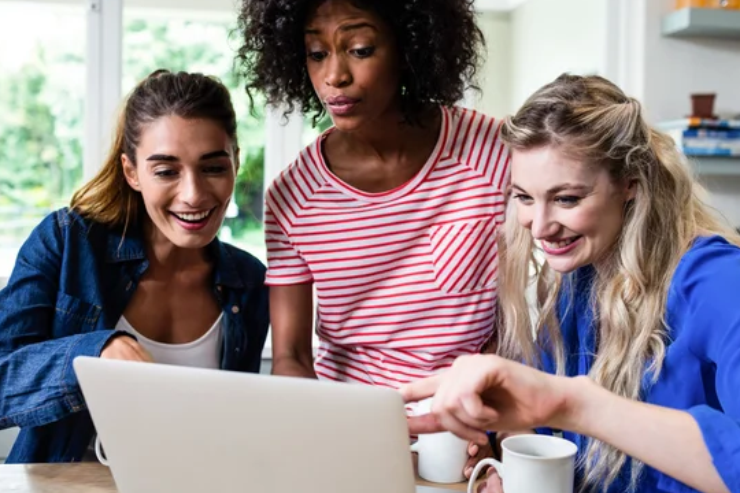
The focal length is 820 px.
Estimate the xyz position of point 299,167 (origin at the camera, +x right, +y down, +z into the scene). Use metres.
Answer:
(-0.13, -0.15, 1.53)

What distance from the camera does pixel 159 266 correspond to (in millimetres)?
1604

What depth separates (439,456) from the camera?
110 centimetres

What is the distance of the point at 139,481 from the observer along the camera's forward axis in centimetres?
88

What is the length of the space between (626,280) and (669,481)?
275 mm

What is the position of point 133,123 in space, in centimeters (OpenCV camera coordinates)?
(-43, -23, 152)

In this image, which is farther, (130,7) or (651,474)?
(130,7)

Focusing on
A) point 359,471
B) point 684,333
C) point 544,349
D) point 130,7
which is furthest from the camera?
point 130,7

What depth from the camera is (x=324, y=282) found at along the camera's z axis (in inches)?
59.1

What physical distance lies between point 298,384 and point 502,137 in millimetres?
656

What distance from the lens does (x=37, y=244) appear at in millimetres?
1461

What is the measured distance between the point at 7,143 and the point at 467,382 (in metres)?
2.80

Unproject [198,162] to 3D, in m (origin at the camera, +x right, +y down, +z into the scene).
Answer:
(-0.31, -0.15, 1.46)

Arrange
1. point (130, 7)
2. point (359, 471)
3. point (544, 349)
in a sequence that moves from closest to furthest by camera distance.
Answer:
point (359, 471) < point (544, 349) < point (130, 7)

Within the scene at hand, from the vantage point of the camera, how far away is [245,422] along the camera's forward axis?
765 mm

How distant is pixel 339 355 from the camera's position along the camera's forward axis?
1.57 meters

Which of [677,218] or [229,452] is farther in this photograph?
[677,218]

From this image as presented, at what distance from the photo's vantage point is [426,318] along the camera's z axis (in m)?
1.48

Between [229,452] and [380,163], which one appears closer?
[229,452]

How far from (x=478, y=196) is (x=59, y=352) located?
2.42 ft

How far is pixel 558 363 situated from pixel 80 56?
2.44 metres

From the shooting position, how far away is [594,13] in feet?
12.4

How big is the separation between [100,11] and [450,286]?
210cm
